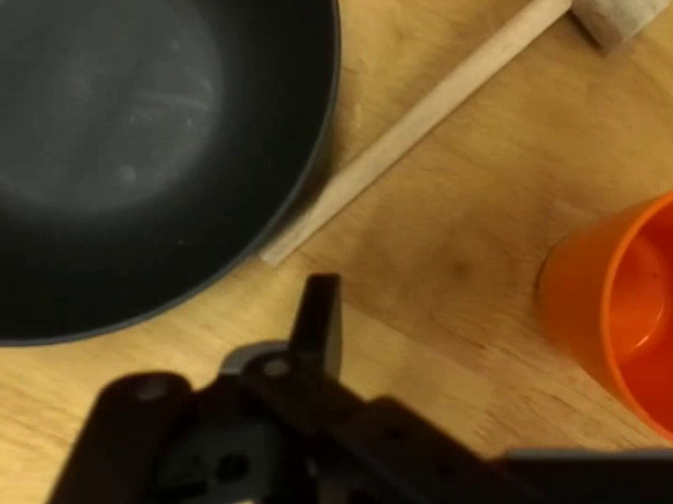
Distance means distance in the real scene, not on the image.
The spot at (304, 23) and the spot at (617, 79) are 139 mm apart.
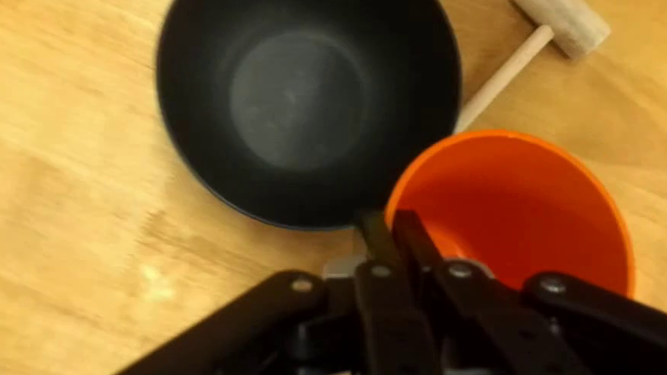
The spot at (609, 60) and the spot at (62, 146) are 385 mm apart.
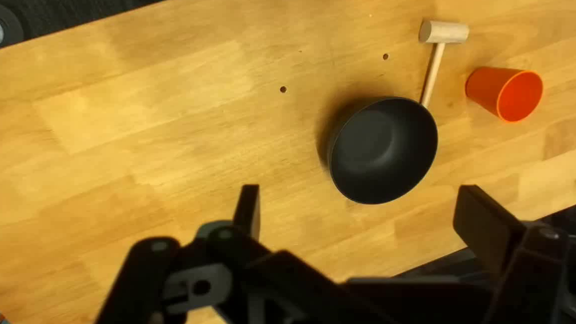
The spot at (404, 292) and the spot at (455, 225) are 82 mm apart.
